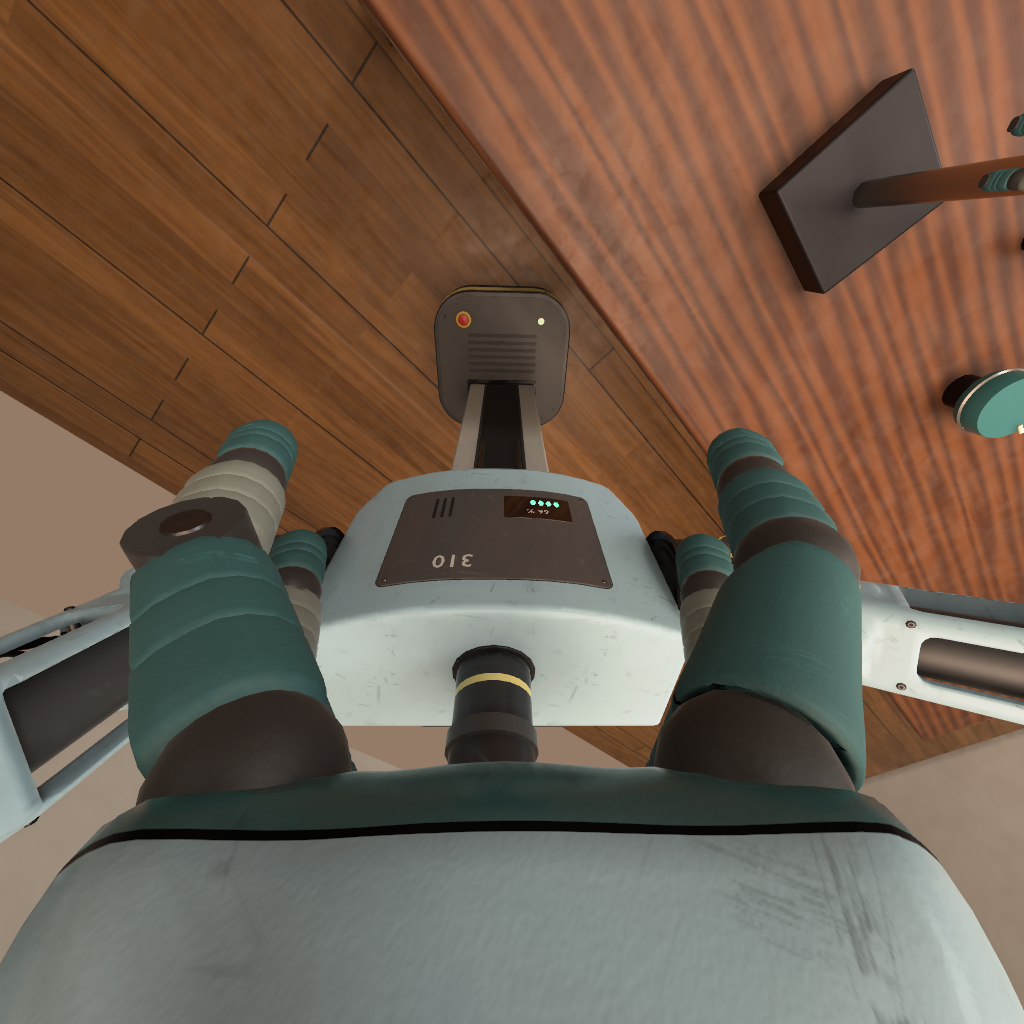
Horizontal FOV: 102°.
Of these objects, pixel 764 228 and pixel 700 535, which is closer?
pixel 700 535

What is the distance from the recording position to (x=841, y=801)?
0.110ft

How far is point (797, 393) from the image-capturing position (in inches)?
34.54

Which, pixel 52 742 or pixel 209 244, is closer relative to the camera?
pixel 52 742

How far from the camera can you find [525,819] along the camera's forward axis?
31mm

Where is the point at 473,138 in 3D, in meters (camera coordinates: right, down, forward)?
(-0.060, -0.587, 0.646)

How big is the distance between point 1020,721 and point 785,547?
39.1cm

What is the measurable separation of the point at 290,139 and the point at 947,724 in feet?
10.201

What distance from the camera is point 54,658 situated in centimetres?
20.1

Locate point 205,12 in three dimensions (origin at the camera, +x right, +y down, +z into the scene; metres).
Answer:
(-0.812, -1.324, 1.089)

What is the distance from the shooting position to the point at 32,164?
1255mm

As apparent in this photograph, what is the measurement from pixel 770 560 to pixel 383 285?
1.674 metres

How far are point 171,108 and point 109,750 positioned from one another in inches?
70.58

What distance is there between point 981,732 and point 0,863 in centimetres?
602.4

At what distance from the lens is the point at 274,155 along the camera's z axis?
1.251 m

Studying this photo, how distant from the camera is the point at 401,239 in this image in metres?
1.373

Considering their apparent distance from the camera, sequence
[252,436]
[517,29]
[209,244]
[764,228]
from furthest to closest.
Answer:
[209,244] → [764,228] → [517,29] → [252,436]

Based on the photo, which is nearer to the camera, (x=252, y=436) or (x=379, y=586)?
(x=252, y=436)

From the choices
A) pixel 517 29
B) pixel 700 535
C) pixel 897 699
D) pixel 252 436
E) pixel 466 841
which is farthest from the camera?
pixel 897 699

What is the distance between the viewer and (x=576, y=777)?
38 millimetres

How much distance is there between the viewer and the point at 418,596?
0.315 meters

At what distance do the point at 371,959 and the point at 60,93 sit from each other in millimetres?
2104

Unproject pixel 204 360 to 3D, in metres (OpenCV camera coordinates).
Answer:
(-1.181, -0.582, 1.579)
